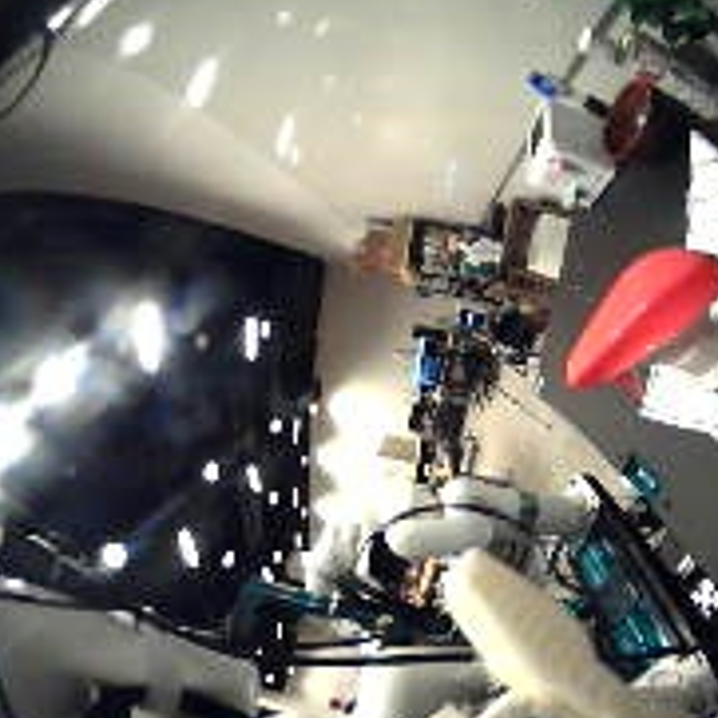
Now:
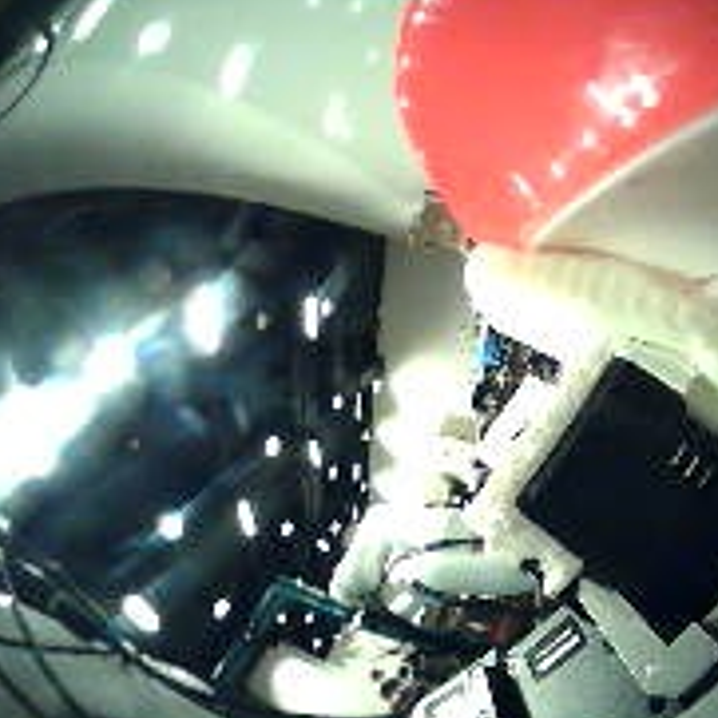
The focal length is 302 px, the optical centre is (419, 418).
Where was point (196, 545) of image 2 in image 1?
[135, 577]
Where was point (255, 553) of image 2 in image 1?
[197, 583]
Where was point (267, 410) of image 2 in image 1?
[205, 434]
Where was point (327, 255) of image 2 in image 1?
[270, 278]
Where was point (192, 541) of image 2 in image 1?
[130, 574]
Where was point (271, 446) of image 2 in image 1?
[211, 470]
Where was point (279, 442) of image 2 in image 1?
[218, 466]
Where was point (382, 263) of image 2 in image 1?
[321, 290]
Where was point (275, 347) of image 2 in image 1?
[214, 368]
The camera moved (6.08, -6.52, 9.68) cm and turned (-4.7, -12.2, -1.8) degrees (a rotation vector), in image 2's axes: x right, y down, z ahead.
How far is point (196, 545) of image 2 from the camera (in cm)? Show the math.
Match in image 1: (135, 577)
Lens distortion: too large to triangulate
Depth ~ 315.0 cm
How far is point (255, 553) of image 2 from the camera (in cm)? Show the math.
Match in image 1: (197, 583)
Lens distortion: too large to triangulate
Depth ~ 427.1 cm
